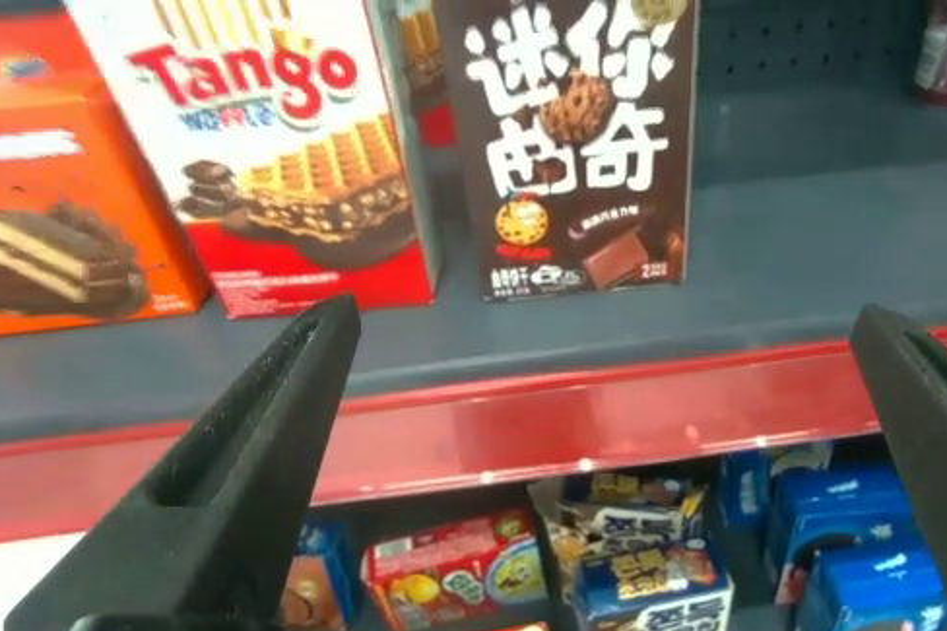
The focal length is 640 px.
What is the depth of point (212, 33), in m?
0.215
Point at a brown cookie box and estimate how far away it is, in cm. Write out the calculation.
Position in the image: (559, 146)
Edges: (457, 150), (691, 150)
Size in the image = 691 - 457 = 234 px
Real size ≈ 9.2 cm
Distance from the camera = focal length · real size / size in the image = 640 · 9.2 / 234 = 25.2 cm
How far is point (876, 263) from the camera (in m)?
0.301
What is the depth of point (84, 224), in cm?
26.2
